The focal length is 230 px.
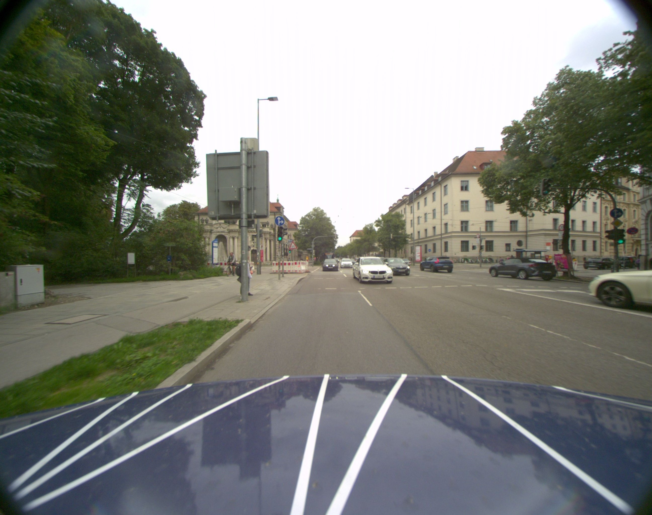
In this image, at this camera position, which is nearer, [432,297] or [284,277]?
[432,297]

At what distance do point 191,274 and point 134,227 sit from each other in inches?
251

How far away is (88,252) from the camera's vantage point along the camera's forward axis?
15442mm

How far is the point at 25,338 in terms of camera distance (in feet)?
14.7

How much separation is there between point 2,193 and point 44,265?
14.3m

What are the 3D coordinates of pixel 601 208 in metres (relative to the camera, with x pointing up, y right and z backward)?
(11.28, 60.13, -50.28)

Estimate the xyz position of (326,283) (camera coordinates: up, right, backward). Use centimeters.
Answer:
(-139, -6, -1385)

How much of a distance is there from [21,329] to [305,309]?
21.2 feet

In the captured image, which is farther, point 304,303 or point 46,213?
point 46,213

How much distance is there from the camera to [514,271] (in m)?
16.0

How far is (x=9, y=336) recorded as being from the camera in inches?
183

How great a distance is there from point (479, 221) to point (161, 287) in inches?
2111

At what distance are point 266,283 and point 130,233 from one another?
464 inches

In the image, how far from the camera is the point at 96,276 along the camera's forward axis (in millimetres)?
14399

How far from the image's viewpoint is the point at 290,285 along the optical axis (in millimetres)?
12431

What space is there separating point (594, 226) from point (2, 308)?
8041 centimetres

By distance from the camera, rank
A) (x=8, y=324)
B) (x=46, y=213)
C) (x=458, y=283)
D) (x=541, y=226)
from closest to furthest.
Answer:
1. (x=8, y=324)
2. (x=458, y=283)
3. (x=46, y=213)
4. (x=541, y=226)

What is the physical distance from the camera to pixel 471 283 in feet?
42.2

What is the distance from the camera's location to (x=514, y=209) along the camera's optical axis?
1721 cm

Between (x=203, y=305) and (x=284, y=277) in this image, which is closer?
(x=203, y=305)

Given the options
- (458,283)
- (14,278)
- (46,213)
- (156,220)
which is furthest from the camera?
(46,213)

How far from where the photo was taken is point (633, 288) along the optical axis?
18.0 ft

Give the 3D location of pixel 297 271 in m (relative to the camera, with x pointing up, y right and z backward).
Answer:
(-1.05, -2.68, -20.58)
